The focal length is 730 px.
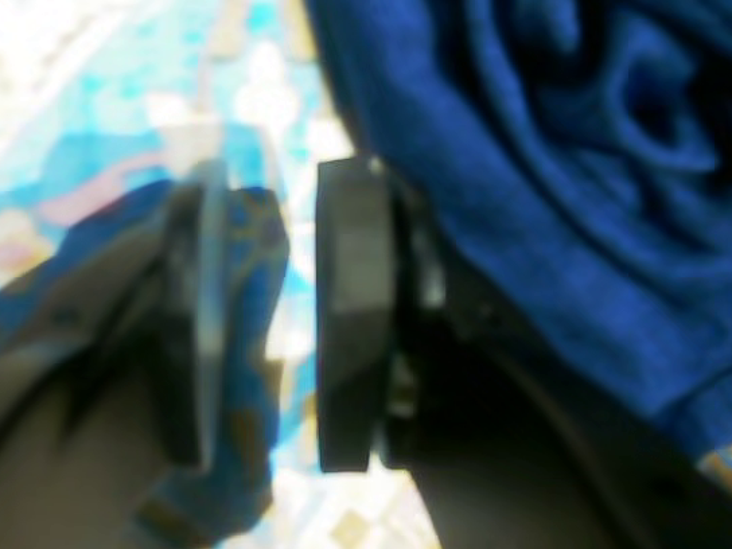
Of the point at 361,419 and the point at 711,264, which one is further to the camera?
the point at 711,264

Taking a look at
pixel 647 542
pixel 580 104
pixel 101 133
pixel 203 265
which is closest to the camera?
pixel 647 542

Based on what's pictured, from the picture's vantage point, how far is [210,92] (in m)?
0.13

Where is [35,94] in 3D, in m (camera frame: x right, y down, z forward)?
(-0.052, -0.028, 0.110)

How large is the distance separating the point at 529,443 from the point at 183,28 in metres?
0.09

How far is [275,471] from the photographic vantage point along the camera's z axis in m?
0.14

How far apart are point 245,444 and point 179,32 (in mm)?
76

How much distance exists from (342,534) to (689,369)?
0.09 meters

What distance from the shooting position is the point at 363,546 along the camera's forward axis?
155 mm

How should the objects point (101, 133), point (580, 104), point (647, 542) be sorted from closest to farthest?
point (647, 542), point (101, 133), point (580, 104)

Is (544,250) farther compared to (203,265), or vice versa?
(544,250)

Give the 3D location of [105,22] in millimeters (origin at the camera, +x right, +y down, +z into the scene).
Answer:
(-43, -41, 115)

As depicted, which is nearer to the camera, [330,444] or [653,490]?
[653,490]

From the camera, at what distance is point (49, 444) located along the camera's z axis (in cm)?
7.1

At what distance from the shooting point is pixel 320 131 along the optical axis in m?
0.14

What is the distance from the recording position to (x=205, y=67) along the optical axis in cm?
12.6

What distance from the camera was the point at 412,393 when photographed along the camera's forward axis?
95mm

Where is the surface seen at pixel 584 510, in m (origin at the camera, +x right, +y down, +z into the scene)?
(0.019, 0.021, 0.066)

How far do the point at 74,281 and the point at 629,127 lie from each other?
0.11 metres

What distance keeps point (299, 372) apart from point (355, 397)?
0.05 m

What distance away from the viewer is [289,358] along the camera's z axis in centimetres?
14.0

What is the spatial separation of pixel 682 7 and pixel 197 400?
0.372 ft

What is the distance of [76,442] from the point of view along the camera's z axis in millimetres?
76
